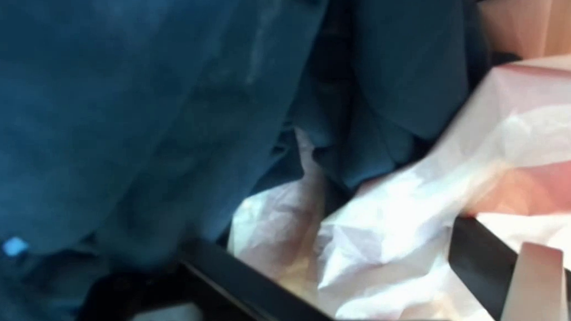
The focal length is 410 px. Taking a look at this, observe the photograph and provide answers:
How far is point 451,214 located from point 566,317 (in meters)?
0.06

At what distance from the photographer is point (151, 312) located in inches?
3.98

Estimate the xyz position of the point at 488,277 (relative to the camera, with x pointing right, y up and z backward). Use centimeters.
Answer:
(6.8, -3.9, -13.9)

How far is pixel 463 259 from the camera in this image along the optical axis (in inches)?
6.08

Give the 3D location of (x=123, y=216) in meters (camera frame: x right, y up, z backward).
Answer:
(-0.043, -0.015, -0.106)

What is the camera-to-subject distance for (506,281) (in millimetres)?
128

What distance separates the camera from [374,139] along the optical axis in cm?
13.0

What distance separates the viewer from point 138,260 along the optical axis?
10.6 centimetres

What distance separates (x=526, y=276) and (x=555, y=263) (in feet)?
0.04

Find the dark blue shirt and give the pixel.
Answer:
(133, 109)

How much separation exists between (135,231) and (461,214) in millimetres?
115

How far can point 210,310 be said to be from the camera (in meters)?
0.10

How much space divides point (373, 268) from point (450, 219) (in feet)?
0.11

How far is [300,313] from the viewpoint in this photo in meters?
0.09

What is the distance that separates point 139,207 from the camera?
10.7cm
